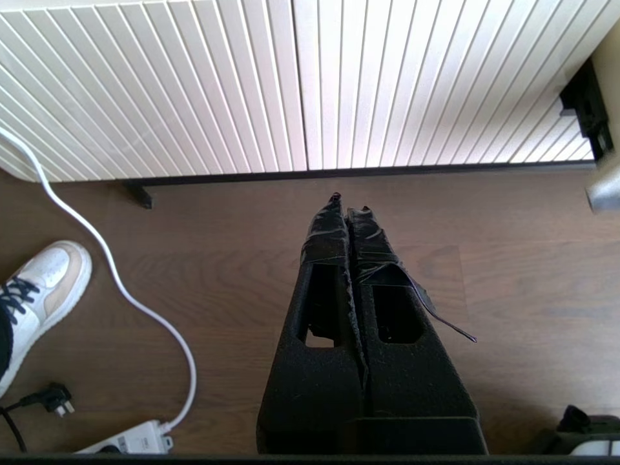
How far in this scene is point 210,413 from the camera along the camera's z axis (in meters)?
0.67

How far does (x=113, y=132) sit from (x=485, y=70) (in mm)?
454

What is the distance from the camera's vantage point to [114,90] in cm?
46.4

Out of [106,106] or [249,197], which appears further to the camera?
[249,197]

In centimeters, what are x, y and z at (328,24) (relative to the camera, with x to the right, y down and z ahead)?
(1.7, -19.2, 39.0)

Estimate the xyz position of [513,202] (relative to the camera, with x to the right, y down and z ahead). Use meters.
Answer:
(0.364, -0.053, 0.758)

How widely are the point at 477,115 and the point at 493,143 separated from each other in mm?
80

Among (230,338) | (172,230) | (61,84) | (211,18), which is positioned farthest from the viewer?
(172,230)

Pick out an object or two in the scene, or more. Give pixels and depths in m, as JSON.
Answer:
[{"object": "diagonal-ribbed panel", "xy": [276, 84], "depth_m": 0.465}]

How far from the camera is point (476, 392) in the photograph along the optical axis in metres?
0.65

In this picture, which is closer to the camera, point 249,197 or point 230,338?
point 230,338

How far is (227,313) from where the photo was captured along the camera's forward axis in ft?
2.38

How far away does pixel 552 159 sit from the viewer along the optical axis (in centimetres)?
63.7

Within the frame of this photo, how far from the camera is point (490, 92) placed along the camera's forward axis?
0.49 meters

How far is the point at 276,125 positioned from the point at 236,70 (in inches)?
4.23

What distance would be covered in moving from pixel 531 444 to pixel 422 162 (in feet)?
1.46

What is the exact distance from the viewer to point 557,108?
524mm

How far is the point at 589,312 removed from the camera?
0.68 m
